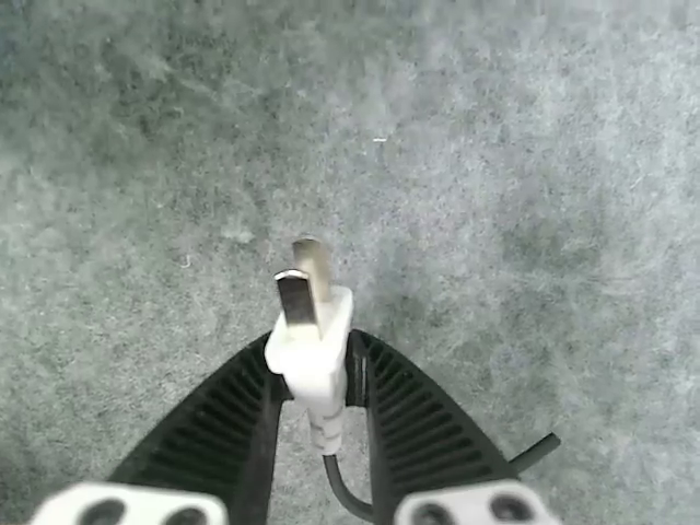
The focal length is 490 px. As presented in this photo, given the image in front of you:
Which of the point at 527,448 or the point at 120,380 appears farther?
the point at 527,448

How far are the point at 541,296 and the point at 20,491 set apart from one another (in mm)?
192

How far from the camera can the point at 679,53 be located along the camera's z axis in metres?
0.174

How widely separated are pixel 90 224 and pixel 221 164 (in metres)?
0.044

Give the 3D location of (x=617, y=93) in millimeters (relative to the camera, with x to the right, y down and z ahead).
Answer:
(89, -59, 172)

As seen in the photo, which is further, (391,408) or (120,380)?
(120,380)

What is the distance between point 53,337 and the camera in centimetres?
15.8

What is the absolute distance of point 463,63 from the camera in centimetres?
16.2

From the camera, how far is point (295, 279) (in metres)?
0.098

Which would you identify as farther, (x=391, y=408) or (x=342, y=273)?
(x=342, y=273)

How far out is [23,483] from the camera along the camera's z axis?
0.538 ft

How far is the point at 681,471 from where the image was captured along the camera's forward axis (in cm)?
20.2

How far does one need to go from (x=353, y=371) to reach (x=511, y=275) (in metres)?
0.082

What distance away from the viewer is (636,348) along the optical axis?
0.189 m

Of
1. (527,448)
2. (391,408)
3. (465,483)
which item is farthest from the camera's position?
(527,448)

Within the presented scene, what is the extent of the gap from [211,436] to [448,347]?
10.6 centimetres

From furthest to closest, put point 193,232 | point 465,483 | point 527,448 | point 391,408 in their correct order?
point 527,448 → point 193,232 → point 391,408 → point 465,483

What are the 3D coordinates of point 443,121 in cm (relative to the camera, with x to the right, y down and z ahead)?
(2.7, -4.7, 16.3)

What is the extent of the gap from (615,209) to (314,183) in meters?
0.108

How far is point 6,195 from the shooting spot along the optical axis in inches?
5.84

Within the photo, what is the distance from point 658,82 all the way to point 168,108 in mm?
166

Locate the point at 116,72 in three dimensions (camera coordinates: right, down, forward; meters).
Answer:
(-0.073, -0.056, 0.147)

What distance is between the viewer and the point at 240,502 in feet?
0.263
